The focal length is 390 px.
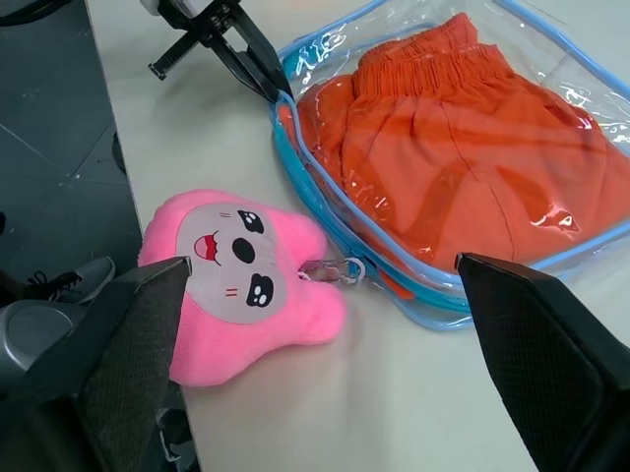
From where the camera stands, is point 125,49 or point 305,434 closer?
point 305,434

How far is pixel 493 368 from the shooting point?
0.09 m

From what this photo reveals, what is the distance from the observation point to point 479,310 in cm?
9.2

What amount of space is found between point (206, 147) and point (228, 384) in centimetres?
17.4

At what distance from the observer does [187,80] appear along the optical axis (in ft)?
1.10

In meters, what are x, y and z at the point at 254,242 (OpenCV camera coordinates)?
(-0.026, 0.003, 0.182)

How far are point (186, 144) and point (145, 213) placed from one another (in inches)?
2.70

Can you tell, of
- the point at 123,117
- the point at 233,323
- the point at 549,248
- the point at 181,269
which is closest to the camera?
the point at 181,269

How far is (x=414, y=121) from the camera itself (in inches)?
9.92

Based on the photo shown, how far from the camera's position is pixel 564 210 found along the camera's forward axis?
0.21 meters

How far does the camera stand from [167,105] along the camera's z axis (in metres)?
0.32

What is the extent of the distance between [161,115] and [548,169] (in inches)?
11.02

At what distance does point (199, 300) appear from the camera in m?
0.15

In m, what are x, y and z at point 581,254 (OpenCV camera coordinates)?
(0.143, 0.010, 0.203)

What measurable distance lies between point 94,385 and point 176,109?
0.30 meters

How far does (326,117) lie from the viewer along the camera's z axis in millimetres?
271

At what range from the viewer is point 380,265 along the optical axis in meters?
0.21

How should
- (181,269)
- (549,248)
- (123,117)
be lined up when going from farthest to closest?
(123,117), (549,248), (181,269)

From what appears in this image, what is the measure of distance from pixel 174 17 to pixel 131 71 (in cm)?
10.3

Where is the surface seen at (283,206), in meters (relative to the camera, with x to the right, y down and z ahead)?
(-0.017, -0.019, 0.251)

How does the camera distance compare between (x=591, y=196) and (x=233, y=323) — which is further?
(x=591, y=196)

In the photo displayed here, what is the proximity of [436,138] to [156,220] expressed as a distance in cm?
17.3

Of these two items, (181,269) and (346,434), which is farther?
(346,434)
